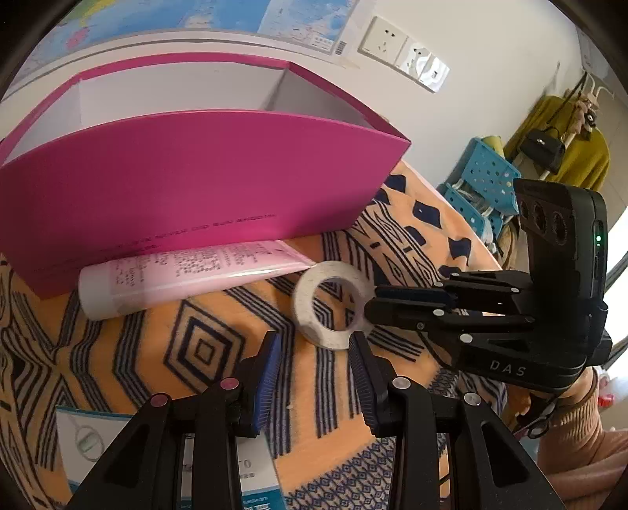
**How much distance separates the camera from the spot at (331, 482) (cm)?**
10.0 cm.

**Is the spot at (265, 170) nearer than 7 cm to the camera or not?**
No.

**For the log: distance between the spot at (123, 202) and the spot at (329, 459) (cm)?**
17.6 cm.

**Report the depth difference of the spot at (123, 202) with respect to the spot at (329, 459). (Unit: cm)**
-2.2 cm.

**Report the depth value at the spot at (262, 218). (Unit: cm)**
16.0 cm.

